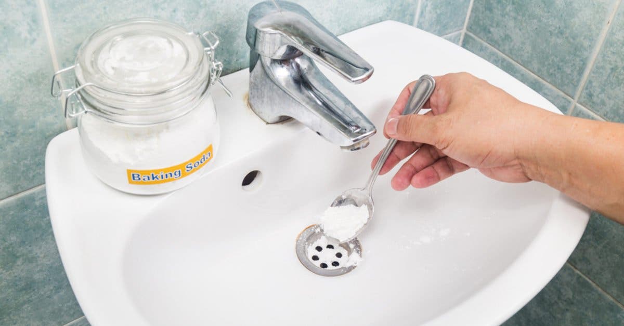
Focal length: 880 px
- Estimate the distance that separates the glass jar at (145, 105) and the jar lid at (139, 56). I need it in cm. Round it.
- approximately 4cm
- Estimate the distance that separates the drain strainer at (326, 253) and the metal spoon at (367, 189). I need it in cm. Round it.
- approximately 7cm
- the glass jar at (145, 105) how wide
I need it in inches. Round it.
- approximately 4in
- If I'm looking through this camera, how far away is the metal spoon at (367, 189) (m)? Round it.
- approximately 0.80m
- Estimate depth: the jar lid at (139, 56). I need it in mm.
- approximately 661mm
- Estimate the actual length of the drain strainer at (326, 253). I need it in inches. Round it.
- approximately 2in
